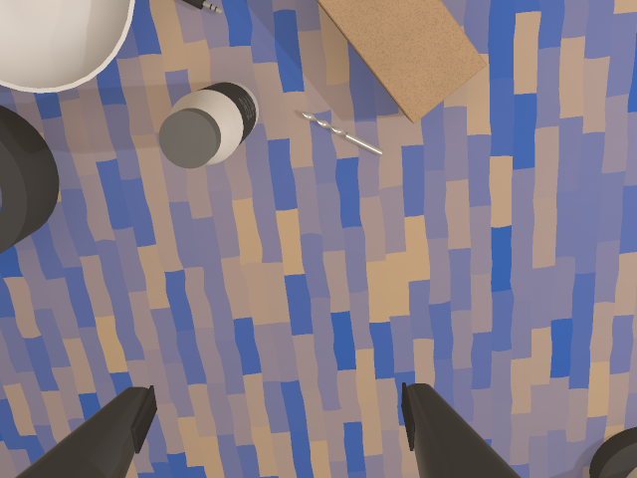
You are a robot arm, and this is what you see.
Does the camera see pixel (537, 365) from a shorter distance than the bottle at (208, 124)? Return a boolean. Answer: False
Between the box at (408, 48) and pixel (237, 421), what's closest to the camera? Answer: The box at (408, 48) is closer.
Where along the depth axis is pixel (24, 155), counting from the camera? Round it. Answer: It's roughly 15 inches from the lens.
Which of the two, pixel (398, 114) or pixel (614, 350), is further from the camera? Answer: pixel (614, 350)
